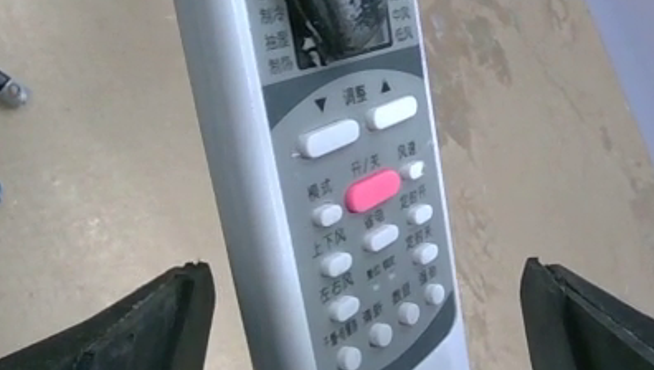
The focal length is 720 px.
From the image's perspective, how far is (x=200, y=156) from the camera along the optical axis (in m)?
0.358

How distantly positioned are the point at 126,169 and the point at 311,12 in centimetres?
22.8

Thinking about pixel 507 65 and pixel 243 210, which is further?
pixel 507 65

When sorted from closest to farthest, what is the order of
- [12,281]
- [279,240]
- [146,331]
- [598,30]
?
[146,331], [279,240], [12,281], [598,30]

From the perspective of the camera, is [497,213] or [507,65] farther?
[507,65]

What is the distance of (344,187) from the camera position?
0.447 feet

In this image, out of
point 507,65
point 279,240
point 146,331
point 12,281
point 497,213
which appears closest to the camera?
point 146,331

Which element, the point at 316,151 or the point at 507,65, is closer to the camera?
the point at 316,151

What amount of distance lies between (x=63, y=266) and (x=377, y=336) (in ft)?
0.661

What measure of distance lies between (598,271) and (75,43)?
0.456 m

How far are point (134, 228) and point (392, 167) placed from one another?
0.690 ft

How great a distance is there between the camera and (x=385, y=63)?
0.468 feet

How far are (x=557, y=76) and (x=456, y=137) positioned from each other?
166 millimetres

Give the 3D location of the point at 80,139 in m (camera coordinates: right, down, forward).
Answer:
(-0.107, -0.020, 0.320)

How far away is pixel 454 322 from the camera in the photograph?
16.6 centimetres

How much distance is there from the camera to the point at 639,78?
2.309ft

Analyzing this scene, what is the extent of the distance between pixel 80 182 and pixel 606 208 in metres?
0.469

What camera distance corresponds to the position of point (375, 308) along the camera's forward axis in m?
0.145

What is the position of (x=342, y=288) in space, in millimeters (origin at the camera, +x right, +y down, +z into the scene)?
(3, 19, 137)

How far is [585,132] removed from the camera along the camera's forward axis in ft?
2.039

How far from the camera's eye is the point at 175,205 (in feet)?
1.131

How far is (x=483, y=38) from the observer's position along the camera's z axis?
0.542 m

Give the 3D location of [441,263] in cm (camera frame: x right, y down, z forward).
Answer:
(2.6, 1.7, 16.1)
